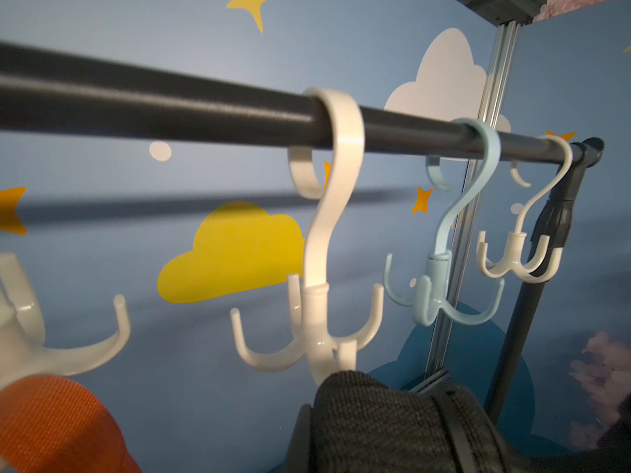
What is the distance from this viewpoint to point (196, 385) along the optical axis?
1.292ft

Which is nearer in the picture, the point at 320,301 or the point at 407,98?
the point at 320,301

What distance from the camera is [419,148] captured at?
0.142 metres

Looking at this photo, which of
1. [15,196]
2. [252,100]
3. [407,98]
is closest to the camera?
[252,100]

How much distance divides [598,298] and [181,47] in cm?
81.4

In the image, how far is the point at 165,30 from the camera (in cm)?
27.5

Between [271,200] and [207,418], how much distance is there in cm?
34.9

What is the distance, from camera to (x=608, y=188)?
0.518m

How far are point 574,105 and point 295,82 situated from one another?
1.907 feet

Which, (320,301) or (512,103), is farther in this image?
(512,103)

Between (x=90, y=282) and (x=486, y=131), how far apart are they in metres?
0.384

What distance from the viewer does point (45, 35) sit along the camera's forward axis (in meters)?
0.231

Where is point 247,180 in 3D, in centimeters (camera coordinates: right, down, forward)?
(-9.1, -6.8, 36.1)

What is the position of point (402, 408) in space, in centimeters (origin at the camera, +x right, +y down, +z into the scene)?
(2.5, 4.7, 7.4)

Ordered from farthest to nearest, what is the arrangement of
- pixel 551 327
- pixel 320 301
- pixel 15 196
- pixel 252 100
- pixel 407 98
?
1. pixel 551 327
2. pixel 407 98
3. pixel 15 196
4. pixel 320 301
5. pixel 252 100

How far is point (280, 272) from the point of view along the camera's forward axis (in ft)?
1.408

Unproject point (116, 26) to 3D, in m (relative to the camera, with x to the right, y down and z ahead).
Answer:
(-0.182, -0.180, 0.255)

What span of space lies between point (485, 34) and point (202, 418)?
0.869 meters

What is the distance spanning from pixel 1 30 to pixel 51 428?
28.9 cm

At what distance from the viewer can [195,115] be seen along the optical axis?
0.081 metres

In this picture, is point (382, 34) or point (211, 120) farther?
point (382, 34)

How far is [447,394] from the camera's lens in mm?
79

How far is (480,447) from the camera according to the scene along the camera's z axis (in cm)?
6.5
